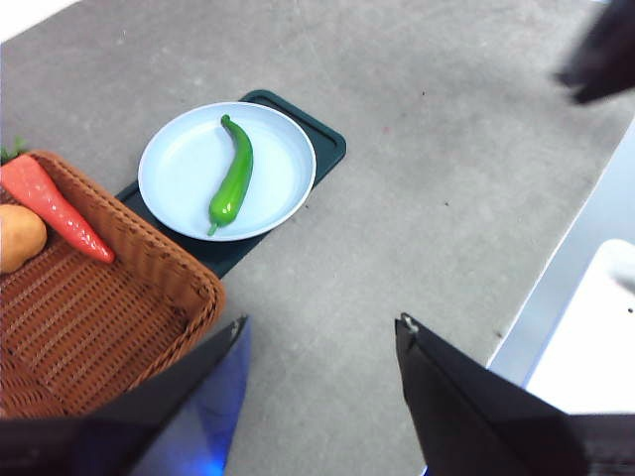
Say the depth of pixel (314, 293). Around 47.3 centimeters.
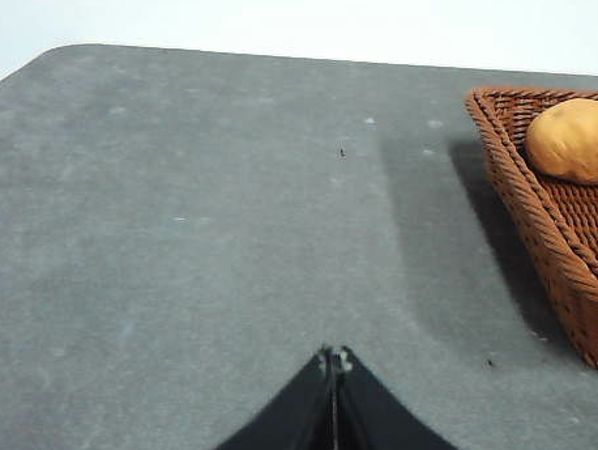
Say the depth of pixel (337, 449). Around 11.7 centimeters.
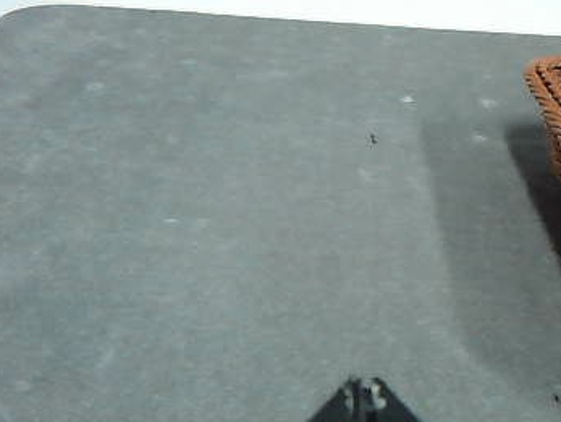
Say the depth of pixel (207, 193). Around 43.6 centimeters.
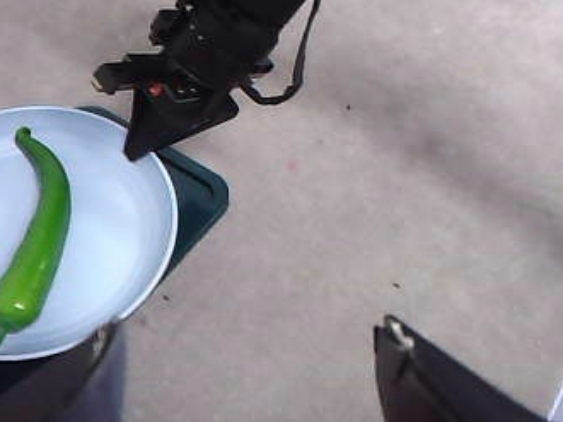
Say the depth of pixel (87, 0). Around 74.4 centimeters.
